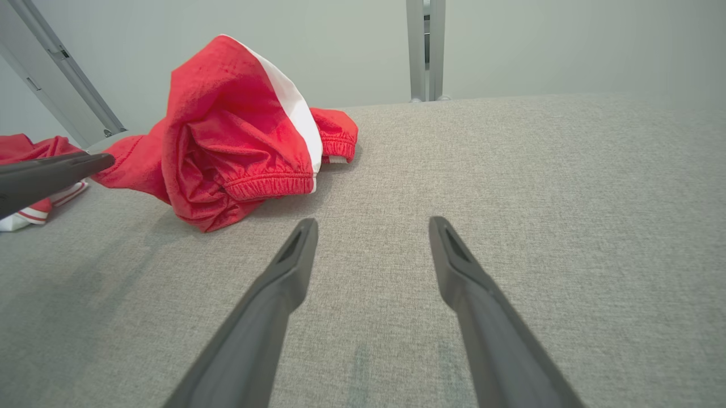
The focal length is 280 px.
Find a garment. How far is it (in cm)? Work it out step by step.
Pixel: (238, 146)
Edges: (184, 220), (283, 75)
Apparent size = sqrt((283 - 184)^2 + (220 - 75)^2) = 176 px
Physical size ≈ 14.2 cm
Distance = focal length * physical size / apparent size = 280 * 14.2 / 176 = 22.6 cm
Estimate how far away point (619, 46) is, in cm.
54.1
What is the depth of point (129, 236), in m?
0.27
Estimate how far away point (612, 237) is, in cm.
18.9
